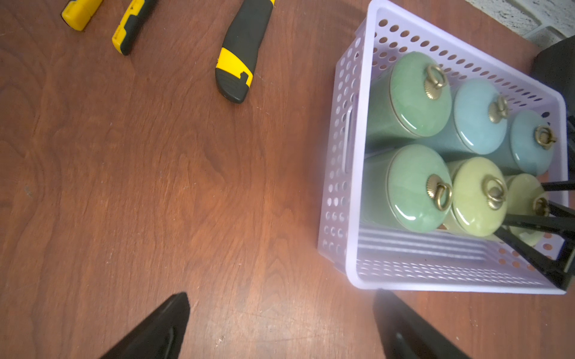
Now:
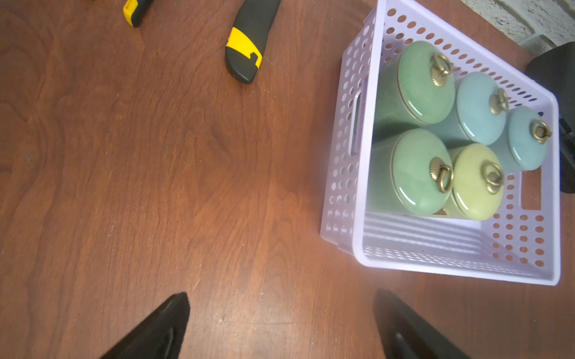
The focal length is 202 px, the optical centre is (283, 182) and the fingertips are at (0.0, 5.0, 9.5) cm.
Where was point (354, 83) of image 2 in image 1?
[347, 97]
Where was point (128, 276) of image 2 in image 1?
[128, 301]
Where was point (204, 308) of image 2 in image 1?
[203, 329]
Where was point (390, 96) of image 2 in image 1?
[384, 109]
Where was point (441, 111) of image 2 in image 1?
[437, 124]
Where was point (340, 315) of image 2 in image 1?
[340, 329]
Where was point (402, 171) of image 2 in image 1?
[397, 190]
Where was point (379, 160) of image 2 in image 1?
[374, 176]
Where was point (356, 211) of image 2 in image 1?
[349, 233]
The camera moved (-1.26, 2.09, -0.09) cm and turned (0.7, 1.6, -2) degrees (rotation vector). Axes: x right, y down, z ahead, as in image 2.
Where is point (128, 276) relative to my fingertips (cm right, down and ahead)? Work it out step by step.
Match in image 1: (128, 301)
Lens distortion: small
With the camera's turn undone = (128, 301) rotated by (-0.7, -1.6, 2) degrees = (113, 301)
Parallax in y = 301 - 276 = 25 px
Pixels from centre = 301 - 182 = 119 px
Depth = (focal length * move down - pixels from centre * move ahead) / parallax = (202 * 2.09 - 119 * (-0.09)) / 25 = (422.18 - (-10.71)) / 25 = 432.89 / 25 = 17.3 cm
Right of the camera ≈ -13.3 cm
Down from the camera ≈ 7.6 cm
From the fingertips = (right, down, depth) - fingertips = (-13.3, 7.6, 17.3) - (0.0, 5.0, 9.5) = (-13.3, 2.6, 7.8) cm
Would closing now pinch that exact spot? no
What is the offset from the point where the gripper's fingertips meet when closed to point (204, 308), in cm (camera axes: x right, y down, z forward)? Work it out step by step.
Match in image 1: (203, 329)
Lens distortion: small, but non-square pixels can throw off triangulation
Depth by eye ≈ 20.0 cm
Right of the camera ≈ -7.9 cm
Down from the camera ≈ 11.7 cm
From the fingertips = (right, down, depth) - fingertips = (-7.9, 11.7, 20.0) - (0.0, 5.0, 9.5) = (-7.9, 6.7, 10.5) cm
Would closing now pinch that exact spot? no
